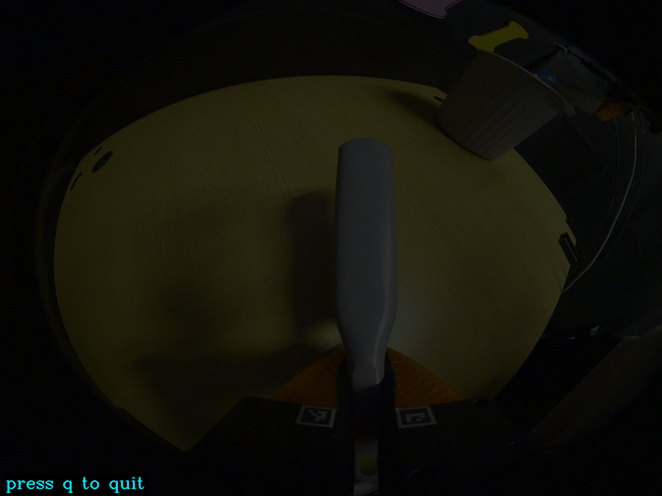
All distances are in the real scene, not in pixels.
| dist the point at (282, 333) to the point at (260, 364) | 3.7 cm. |
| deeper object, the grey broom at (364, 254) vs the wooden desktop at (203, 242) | The wooden desktop. |
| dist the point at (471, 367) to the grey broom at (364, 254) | 20.7 cm. |
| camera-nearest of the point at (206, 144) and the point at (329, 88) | The point at (206, 144). |
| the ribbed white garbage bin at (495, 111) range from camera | 21.3 cm. |
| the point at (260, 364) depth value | 15.1 cm. |
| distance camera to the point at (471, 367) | 17.3 cm. |
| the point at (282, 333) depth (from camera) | 16.4 cm. |
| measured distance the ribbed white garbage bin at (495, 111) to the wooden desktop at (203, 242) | 45.0 cm. |
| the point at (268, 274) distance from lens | 18.1 cm. |
